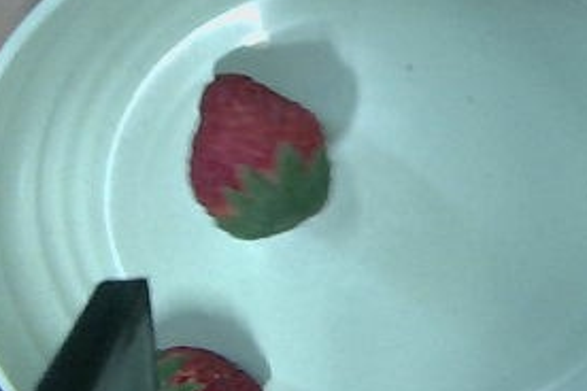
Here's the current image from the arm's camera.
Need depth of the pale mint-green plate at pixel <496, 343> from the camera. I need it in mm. About 262 mm
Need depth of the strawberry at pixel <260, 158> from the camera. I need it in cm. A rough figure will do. About 22 cm
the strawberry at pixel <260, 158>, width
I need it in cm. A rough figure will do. About 3 cm
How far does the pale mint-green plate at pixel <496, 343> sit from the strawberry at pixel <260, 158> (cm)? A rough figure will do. About 9 cm
